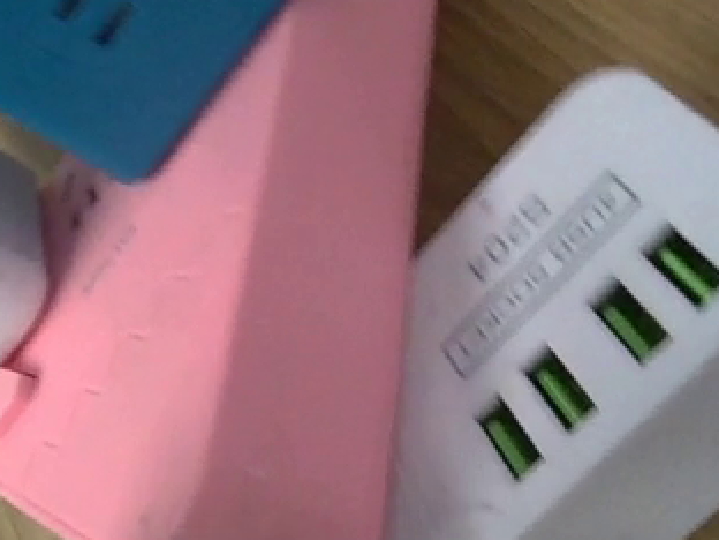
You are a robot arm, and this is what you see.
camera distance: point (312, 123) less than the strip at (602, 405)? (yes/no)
No
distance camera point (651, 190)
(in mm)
118
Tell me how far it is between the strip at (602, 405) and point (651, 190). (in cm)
2.9
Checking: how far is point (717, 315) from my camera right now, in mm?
104
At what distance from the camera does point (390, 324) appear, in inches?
5.3
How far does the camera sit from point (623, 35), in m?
0.162
